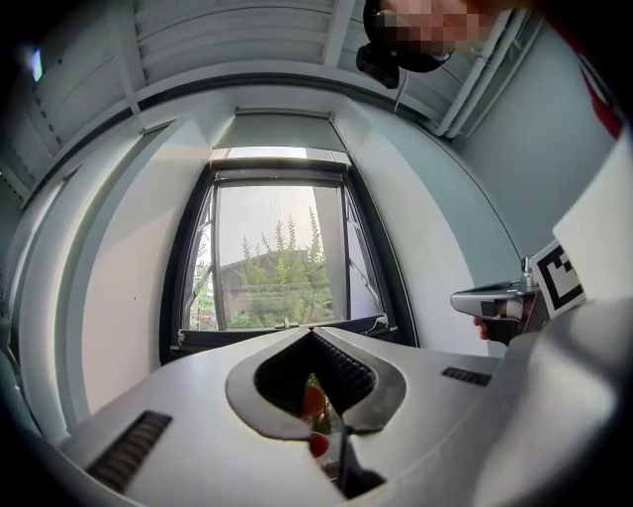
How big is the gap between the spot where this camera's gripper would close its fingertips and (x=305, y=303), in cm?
68.3

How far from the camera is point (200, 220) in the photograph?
50.6cm

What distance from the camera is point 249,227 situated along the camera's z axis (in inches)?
27.85

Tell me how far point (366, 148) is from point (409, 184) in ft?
1.176

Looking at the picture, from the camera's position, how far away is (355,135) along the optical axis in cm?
68.7

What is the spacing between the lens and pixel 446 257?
309 mm

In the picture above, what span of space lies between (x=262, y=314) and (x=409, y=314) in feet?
2.133

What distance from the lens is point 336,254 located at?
2.674 feet

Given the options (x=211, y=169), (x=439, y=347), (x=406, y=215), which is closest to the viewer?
(x=439, y=347)

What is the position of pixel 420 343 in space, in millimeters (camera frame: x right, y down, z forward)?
(331, 281, 371)

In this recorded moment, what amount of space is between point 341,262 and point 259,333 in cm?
56.3

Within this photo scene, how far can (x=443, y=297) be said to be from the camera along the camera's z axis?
0.315 meters

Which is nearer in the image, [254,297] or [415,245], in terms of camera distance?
[415,245]

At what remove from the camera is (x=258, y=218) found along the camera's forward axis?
720 mm

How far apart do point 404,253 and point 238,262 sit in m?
0.717

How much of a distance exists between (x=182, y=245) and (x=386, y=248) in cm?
72.2

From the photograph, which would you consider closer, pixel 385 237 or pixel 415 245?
pixel 415 245

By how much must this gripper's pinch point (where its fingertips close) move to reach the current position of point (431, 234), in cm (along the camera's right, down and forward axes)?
(31.5, -10.7, 24.3)

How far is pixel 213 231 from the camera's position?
637mm

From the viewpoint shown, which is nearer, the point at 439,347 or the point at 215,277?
the point at 439,347

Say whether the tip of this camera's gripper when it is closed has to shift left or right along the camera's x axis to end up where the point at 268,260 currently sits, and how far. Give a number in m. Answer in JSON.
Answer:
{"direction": "left", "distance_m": 0.241}

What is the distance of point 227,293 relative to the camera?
2.202ft

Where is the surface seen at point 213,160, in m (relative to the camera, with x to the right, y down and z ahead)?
(-0.503, -0.458, 0.583)

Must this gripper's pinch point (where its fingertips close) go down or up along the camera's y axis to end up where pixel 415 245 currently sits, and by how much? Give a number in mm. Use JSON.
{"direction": "up", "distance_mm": 80}

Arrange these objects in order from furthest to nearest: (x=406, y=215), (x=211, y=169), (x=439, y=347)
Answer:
(x=211, y=169)
(x=406, y=215)
(x=439, y=347)

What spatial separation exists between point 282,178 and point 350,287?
67.2 centimetres

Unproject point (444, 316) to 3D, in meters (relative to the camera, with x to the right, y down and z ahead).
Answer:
(0.340, 0.166, 0.305)
